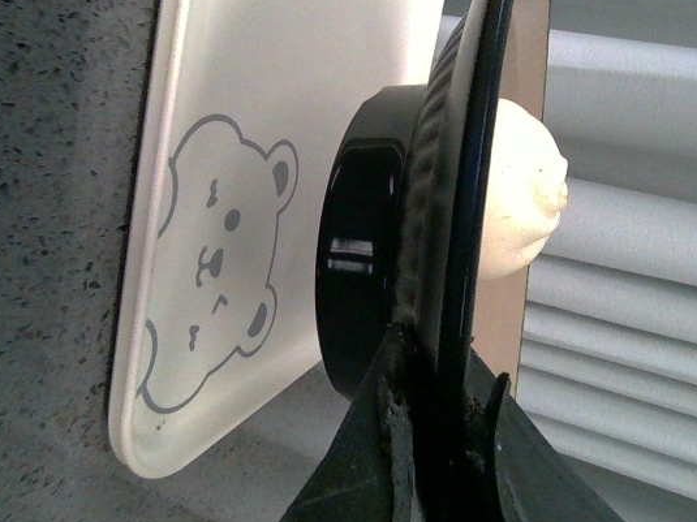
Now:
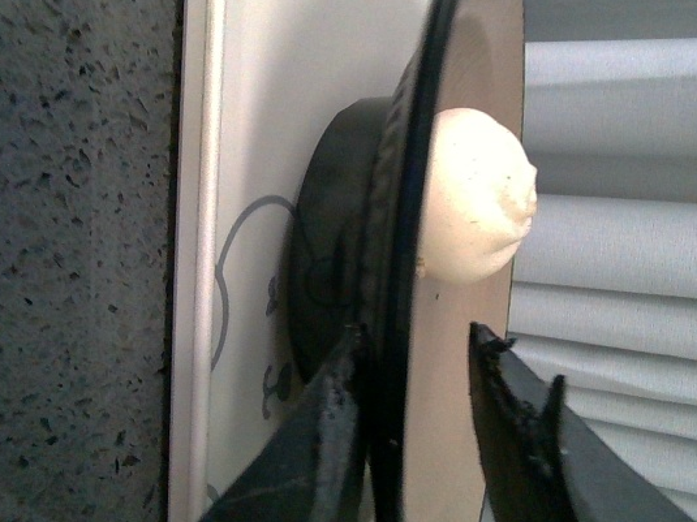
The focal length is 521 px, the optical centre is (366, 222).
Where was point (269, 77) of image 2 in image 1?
[227, 21]
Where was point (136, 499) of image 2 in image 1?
[96, 313]
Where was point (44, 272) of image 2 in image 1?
[51, 136]
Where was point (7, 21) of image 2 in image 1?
out of view
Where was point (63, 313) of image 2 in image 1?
[60, 167]
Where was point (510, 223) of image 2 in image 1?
moved
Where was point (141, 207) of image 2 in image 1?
[120, 104]
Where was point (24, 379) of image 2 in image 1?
[31, 205]
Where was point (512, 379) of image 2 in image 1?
on the gripper
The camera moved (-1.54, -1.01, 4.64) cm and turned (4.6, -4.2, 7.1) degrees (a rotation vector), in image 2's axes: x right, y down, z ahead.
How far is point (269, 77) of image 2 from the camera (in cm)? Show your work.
Match in image 1: (227, 21)
Lens distortion: small
Corrected for the turn = (227, 21) rotated by (-4.6, 4.2, -7.1) degrees = (250, 86)
Shift in x = 250 − 269 = -19 px
Pixels from centre = 250 − 366 = -116 px
Depth = (focal length × move right − pixels from centre × move ahead) / shift = (521 × (-1.54) − (-116) × 4.64) / (-19) = (-802.34 − (-538.24)) / (-19) = -264.1 / (-19) = 13.9 cm
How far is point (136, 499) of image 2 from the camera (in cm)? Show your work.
Match in image 1: (96, 313)
Lens distortion: small
Corrected for the turn = (96, 313) rotated by (-4.6, 4.2, -7.1) degrees = (153, 383)
Shift in y = 383 − 499 = -116 px
Pixels from centre = 383 − 222 = 161 px
Depth = (focal length × move down − pixels from centre × move ahead) / shift = (521 × (-1.01) − 161 × 4.64) / (-116) = (-526.21 − 747.04) / (-116) = -1273.25 / (-116) = 11.0 cm
